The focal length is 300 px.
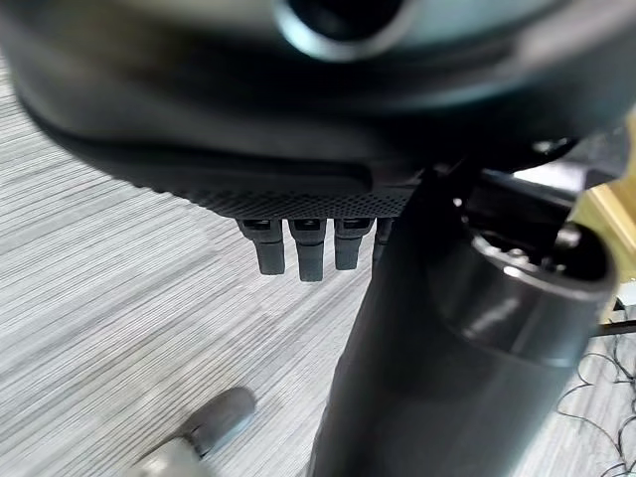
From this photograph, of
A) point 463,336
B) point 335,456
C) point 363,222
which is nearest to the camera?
point 463,336

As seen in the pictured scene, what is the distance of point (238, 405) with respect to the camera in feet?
1.659

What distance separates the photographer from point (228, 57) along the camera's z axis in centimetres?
4.3

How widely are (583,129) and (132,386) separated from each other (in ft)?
1.967

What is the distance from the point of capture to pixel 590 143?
5.2 centimetres

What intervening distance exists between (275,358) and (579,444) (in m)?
0.992

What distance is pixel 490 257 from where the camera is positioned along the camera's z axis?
0.046 metres

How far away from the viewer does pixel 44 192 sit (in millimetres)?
482

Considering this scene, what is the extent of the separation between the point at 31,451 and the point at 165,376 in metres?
0.187

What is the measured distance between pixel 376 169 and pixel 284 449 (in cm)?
61.6

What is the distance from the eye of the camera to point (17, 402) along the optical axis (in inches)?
16.15

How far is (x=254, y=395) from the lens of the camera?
0.540 meters

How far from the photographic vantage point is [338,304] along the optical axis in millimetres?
650

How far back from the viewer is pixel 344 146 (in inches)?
2.21

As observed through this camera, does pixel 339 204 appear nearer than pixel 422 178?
No

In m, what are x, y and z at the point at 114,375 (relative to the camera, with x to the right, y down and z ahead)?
(-0.340, 0.193, 0.464)

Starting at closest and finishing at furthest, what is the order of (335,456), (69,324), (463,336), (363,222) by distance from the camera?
(463,336) < (335,456) < (363,222) < (69,324)

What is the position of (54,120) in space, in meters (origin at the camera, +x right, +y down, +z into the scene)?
(-0.050, -0.023, 0.053)

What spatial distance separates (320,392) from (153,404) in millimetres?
287

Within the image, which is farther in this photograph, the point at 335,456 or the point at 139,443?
the point at 139,443

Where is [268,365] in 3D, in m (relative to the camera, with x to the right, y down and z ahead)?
(-0.121, 0.214, 0.561)

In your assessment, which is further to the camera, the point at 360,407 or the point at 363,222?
the point at 363,222

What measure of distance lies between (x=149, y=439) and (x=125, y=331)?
0.563ft
